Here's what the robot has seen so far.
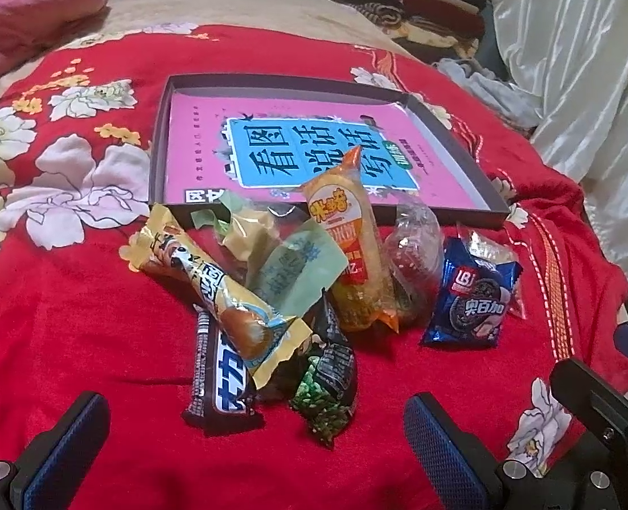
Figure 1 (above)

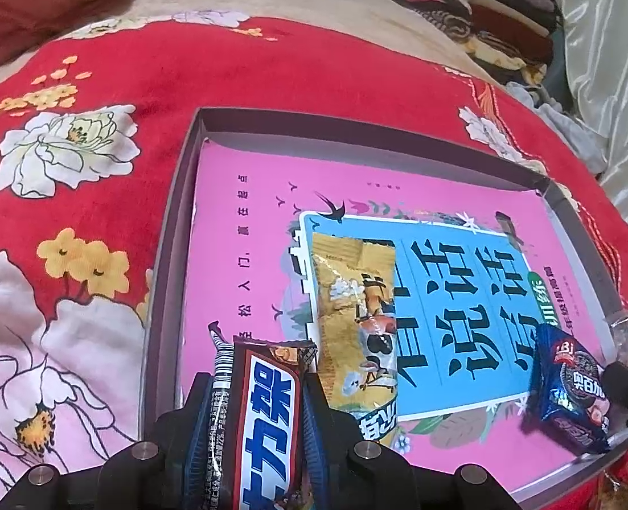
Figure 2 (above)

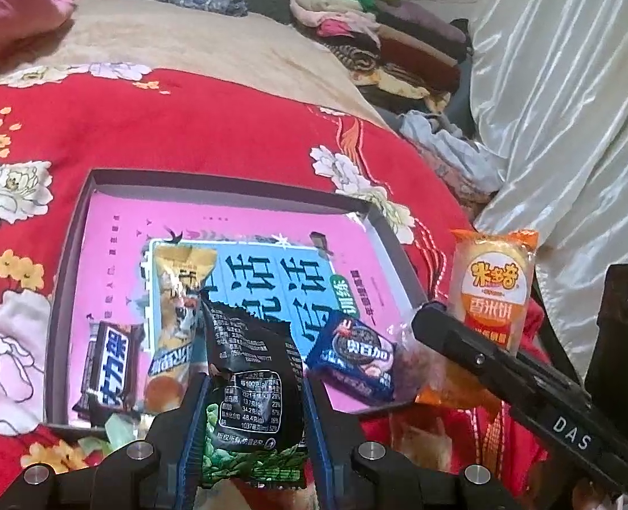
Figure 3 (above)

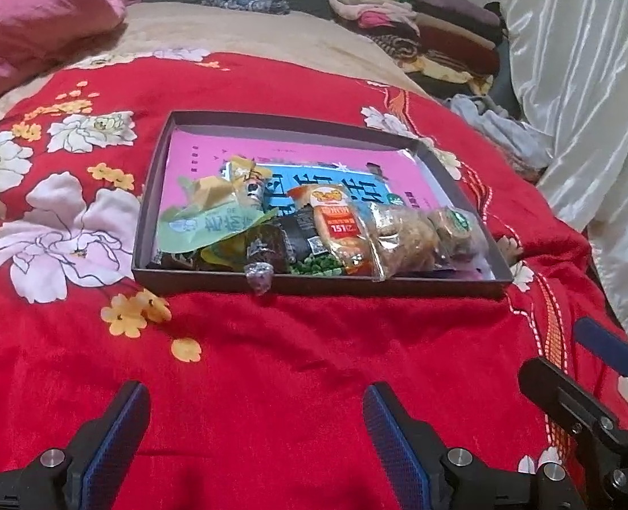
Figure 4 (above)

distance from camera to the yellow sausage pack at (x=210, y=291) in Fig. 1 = 0.16 m
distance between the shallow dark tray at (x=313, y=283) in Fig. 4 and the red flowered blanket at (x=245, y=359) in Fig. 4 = 0.06 m
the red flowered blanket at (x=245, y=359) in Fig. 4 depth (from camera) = 0.20 m
